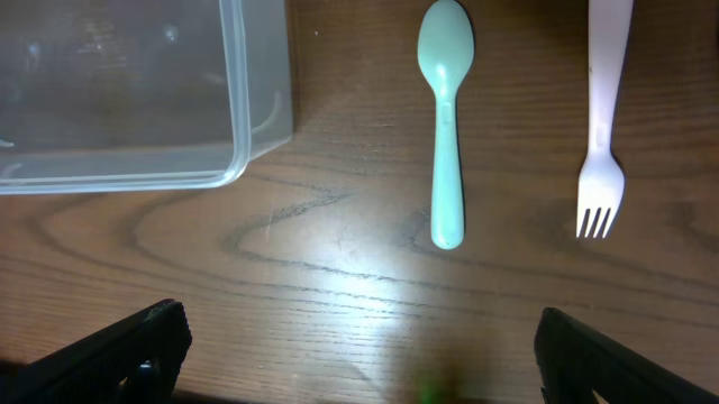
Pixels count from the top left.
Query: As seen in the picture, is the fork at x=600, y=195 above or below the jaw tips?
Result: The fork at x=600, y=195 appears above the jaw tips in the picture.
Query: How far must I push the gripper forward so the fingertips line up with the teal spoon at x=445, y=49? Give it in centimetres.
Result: Approx. 16.4 centimetres.
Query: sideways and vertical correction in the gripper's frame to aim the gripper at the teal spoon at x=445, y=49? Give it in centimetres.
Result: The gripper should go 5.2 centimetres to the right and 6.3 centimetres up.
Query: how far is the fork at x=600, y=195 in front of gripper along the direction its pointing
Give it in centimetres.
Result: Still 13.5 centimetres.
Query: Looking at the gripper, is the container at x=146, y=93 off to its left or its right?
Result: Left!
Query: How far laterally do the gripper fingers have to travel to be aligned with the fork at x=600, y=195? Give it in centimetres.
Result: Probably 15.1 centimetres to the right.
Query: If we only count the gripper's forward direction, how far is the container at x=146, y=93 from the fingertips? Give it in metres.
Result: 0.206 metres in the pointing direction.
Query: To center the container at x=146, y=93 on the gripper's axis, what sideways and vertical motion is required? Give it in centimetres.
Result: The alignment correction needed for the container at x=146, y=93 in gripper coordinates is 15.8 centimetres to the left and 3.2 centimetres up.
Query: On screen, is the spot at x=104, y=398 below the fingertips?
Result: Yes.
